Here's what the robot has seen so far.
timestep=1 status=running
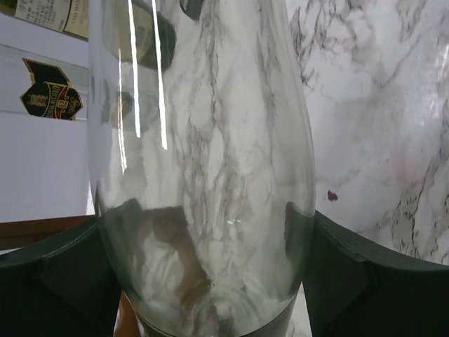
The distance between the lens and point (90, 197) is 0.643 metres.
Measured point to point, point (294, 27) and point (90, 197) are 0.582 metres apart.
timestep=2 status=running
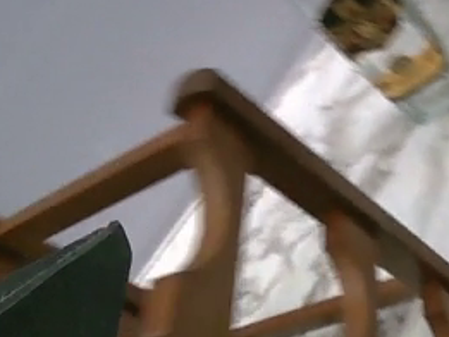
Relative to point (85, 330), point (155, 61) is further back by 0.597 metres.
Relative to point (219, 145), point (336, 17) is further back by 0.180 metres.
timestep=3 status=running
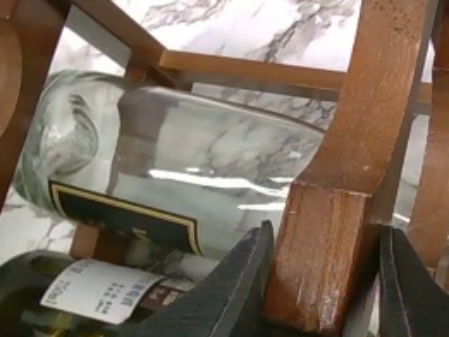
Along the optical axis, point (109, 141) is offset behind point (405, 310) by 0.261 metres.
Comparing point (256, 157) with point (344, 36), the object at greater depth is point (344, 36).
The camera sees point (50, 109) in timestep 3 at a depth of 0.359 metres.
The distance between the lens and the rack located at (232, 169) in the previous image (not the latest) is 0.323 metres.
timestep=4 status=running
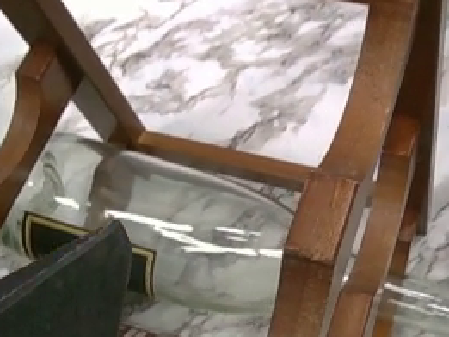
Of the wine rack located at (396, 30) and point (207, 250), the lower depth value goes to the wine rack located at (396, 30).
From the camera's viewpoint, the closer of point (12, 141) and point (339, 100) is point (12, 141).
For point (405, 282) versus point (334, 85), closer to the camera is point (405, 282).
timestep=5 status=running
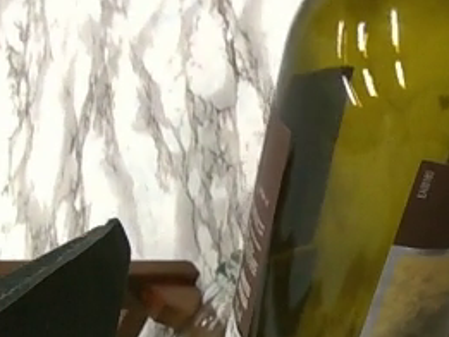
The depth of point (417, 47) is 0.153 metres.
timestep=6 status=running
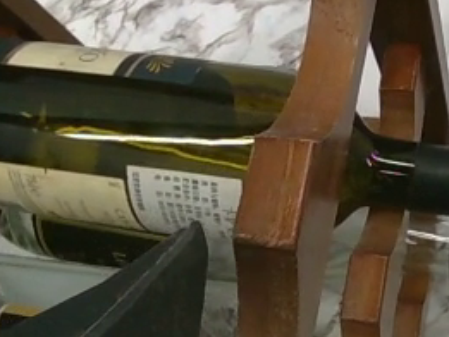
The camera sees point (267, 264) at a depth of 0.153 metres.
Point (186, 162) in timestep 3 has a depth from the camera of 0.339 metres.
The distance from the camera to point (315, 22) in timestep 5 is 0.169 metres.
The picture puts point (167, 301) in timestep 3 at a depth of 0.335 metres.
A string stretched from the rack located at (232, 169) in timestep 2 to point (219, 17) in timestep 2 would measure 0.450 metres.
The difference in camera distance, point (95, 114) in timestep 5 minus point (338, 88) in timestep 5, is 0.433 metres.
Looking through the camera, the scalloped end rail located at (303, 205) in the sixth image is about 0.152 metres away.
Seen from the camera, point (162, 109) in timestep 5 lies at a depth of 0.530 metres.
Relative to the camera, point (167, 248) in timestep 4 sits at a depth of 0.401 metres.
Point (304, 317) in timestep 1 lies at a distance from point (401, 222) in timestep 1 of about 0.117 metres.
